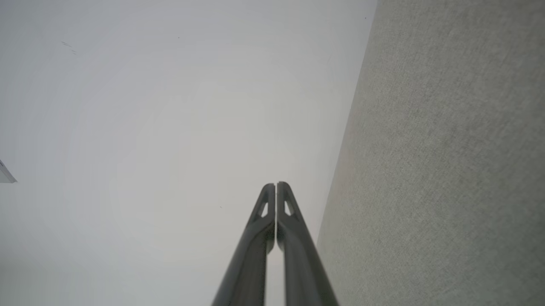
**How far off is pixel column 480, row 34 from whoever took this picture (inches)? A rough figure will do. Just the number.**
5

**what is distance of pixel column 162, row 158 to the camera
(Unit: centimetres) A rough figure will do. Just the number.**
61

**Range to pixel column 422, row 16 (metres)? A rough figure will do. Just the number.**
0.20

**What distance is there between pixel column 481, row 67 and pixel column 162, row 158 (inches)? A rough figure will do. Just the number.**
26

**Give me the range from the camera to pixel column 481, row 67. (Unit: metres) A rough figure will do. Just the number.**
0.14

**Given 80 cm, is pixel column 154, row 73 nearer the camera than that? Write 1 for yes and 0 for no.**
1

